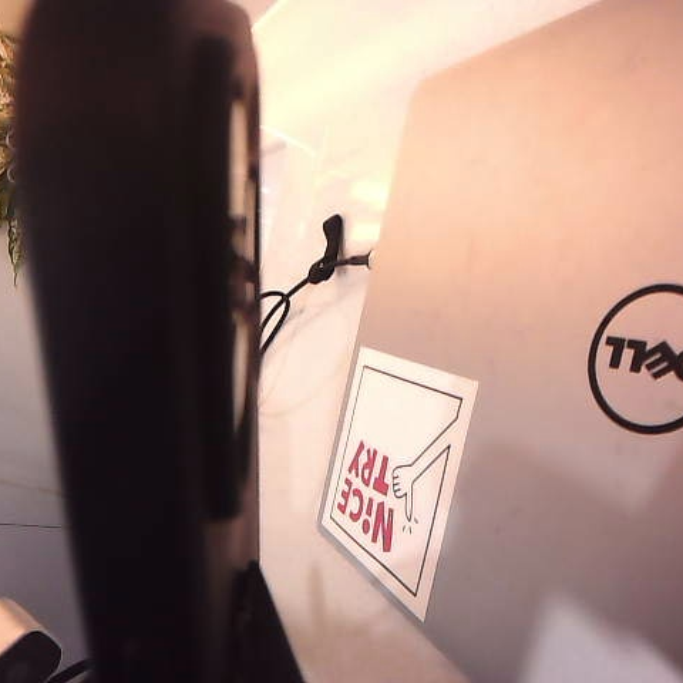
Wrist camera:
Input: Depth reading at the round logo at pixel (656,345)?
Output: ~16.9 cm
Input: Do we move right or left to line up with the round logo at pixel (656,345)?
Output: right
